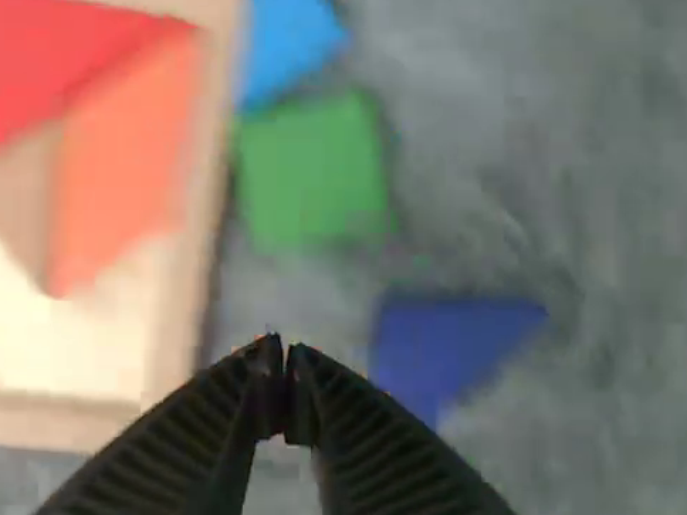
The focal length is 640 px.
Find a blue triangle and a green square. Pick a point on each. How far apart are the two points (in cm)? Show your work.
Blue triangle: pixel (437, 348), depth ≈ 17.5 cm
Green square: pixel (311, 169), depth ≈ 16.3 cm
Offset in the image plane ≈ 5.8 cm
Depth offset = 17.5 - 16.3 = 1.2 cm
Distance = sqrt(offset in the image plane^2 + depth offset^2) = sqrt(5.8^2 + 1.2^2) = 5.9 cm
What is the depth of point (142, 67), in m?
0.156
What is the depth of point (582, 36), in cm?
17.0
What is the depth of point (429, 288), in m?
0.177
